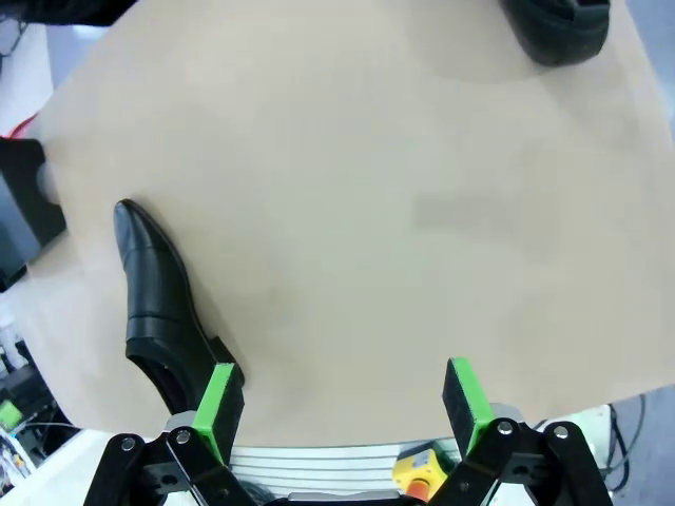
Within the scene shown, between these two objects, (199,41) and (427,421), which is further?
(427,421)

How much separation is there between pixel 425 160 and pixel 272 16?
0.195 m

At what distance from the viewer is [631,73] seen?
216 millimetres

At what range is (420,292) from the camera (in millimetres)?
337

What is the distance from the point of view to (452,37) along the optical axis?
260mm

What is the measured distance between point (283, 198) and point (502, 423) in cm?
29.8

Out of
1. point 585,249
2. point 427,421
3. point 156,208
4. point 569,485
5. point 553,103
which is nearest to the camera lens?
point 569,485

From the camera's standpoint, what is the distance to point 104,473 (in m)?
0.071

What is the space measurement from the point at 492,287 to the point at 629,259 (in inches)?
5.12

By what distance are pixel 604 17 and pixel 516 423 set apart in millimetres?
234

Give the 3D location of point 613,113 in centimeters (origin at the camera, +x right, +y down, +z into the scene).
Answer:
(22.0, -11.9, 23.3)

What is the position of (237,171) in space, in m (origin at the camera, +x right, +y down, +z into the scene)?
(-0.099, -0.088, 0.361)

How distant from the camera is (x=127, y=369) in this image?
541 mm

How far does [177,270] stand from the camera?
401 millimetres

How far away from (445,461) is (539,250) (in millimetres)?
418

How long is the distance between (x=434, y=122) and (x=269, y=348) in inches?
11.39

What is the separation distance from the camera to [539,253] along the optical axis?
0.290 metres

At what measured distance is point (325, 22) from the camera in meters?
0.288

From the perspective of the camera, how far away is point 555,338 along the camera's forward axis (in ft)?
1.004

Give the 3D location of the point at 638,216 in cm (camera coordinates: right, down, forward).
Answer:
(25.2, -3.8, 24.9)

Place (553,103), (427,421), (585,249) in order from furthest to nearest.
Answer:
(427,421) > (585,249) > (553,103)

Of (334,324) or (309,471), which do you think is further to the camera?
(309,471)

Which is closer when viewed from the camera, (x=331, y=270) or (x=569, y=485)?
(x=569, y=485)
